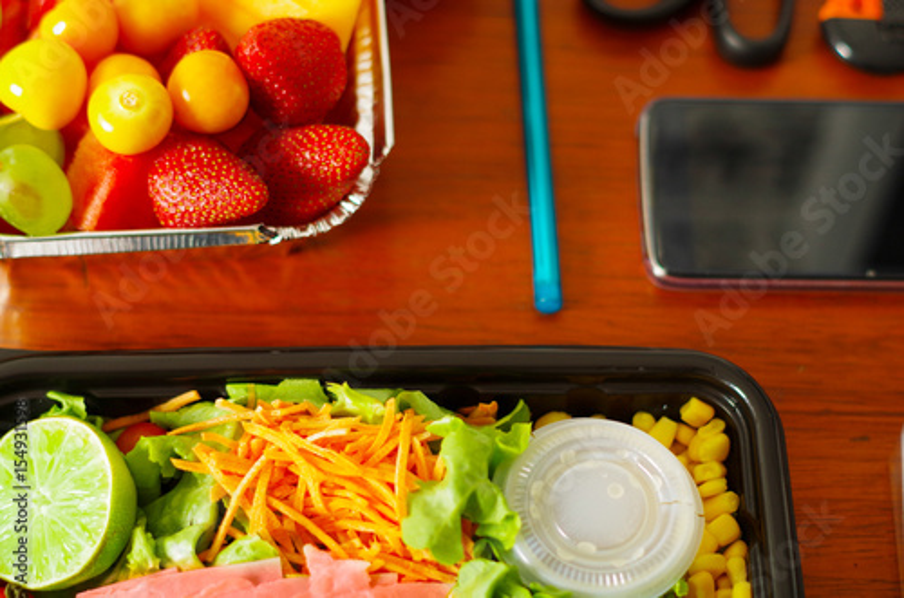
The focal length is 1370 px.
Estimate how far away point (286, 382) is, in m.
0.46
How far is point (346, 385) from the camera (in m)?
0.46
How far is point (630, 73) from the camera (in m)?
0.57
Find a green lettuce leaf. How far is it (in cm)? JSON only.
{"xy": [465, 490], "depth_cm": 43.3}
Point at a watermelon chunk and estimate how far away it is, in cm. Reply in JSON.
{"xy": [109, 188], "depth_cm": 49.1}
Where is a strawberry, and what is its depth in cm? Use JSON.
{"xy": [306, 168], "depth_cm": 50.0}
